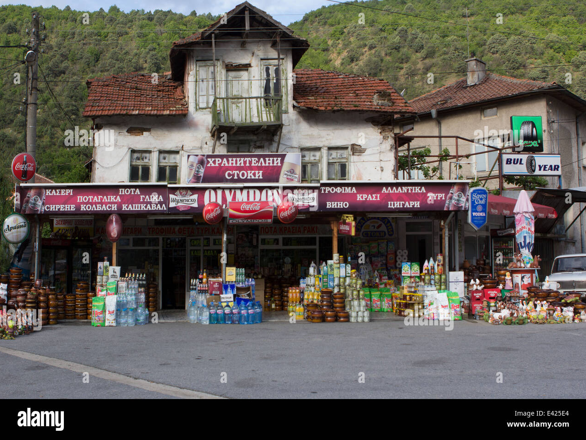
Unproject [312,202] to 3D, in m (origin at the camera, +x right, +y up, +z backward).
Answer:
(0.58, 0.52, -15.86)

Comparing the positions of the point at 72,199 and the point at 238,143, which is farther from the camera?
the point at 238,143

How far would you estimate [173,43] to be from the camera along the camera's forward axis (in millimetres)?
19252

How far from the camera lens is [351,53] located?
2437 inches

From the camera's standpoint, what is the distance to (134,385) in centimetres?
740

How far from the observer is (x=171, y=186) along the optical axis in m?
15.6

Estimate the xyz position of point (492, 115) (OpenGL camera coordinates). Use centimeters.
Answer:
(1024, 536, -2762)

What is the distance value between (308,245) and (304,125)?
4335mm

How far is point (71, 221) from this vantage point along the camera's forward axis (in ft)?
62.4

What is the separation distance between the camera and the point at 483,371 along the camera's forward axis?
7.97 meters

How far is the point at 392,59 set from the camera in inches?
2305

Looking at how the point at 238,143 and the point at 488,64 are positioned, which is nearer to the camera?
the point at 238,143

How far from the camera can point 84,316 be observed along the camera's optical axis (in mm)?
15948

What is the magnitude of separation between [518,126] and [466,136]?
11.3 feet

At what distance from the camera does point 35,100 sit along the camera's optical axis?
684 inches

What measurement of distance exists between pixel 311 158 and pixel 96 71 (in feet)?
143

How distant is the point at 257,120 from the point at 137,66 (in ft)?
124

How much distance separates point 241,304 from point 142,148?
735cm

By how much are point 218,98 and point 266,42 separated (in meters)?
3.20
